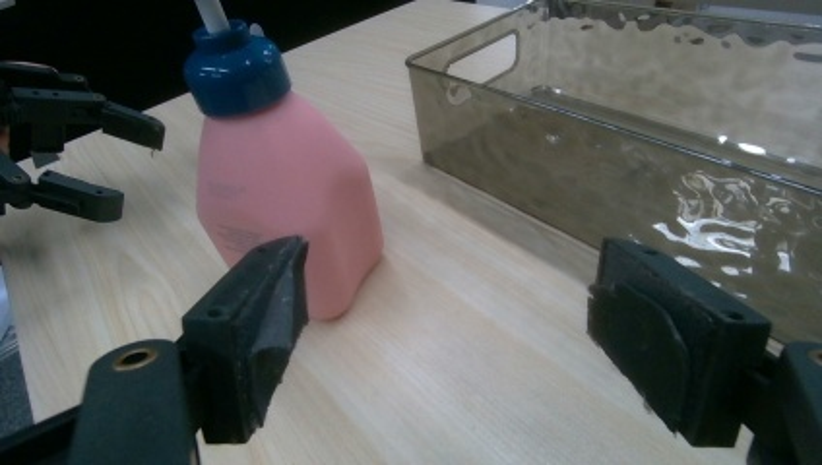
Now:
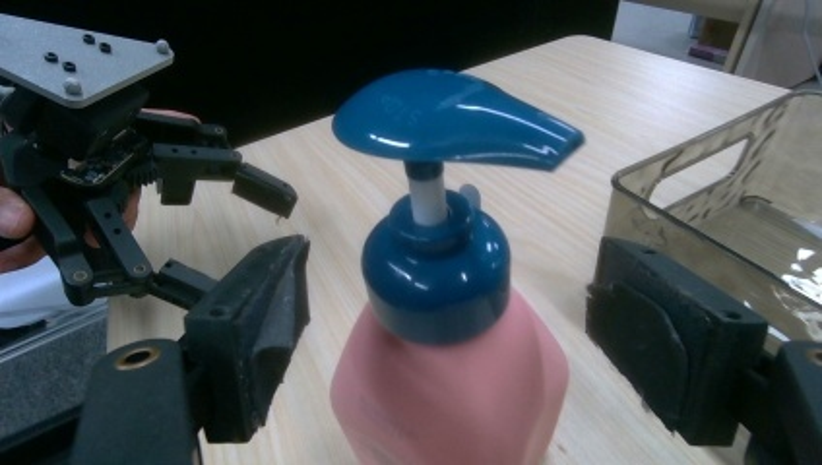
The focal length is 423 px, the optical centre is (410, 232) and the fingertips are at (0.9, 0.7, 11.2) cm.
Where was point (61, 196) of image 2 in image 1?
out of view
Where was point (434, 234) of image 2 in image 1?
[221, 33]
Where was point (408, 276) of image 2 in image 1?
[213, 68]
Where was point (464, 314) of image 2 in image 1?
[254, 92]
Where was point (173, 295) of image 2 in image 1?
[55, 199]
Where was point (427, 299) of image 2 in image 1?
[229, 80]
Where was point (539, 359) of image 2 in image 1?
[329, 141]
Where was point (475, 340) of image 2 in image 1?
[270, 114]
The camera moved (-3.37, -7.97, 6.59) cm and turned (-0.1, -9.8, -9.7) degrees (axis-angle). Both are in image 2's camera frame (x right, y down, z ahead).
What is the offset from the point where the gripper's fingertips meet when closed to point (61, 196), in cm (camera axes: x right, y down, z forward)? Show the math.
In image 1: out of view, so can't triangulate
Depth ≈ 20.1 cm
Right of the camera ≈ -16.8 cm
Down from the camera ≈ -1.7 cm
Offset = (right, down, depth) − fingertips = (-16.8, -1.7, 20.1) − (0.9, 0.7, 11.2) = (-17.7, -2.4, 8.9) cm
Between the fingers? no
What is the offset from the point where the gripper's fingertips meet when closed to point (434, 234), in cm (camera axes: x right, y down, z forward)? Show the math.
In image 1: (221, 33)
Lens distortion: small
Corrected for the turn = (221, 33) rotated by (0.1, 9.8, 9.7) degrees = (335, 21)
Parallax in y = 21 − 234 = -213 px
Pixels from centre = 21 − 232 = -211 px
Depth = (focal length × move down − pixels from centre × move ahead) ÷ parallax = (423 × (-7.97) − (-211) × 6.59) ÷ (-213) = (-3371.31 − (-1390.49)) ÷ (-213) = -1980.82 ÷ (-213) = 9.3 cm
Right of the camera = (x − centre x) × depth ÷ focal length = (434 − 410) × 9.3 ÷ 423 = 0.5 cm
Down from the camera = (y − centre y) × depth ÷ focal length = (234 − 232) × 9.3 ÷ 423 = 0.0 cm
Offset = (right, down, depth) − fingertips = (0.5, 0.0, 9.3) − (0.9, 0.7, 11.2) = (-0.4, -0.7, -1.9) cm
Between the fingers? maybe
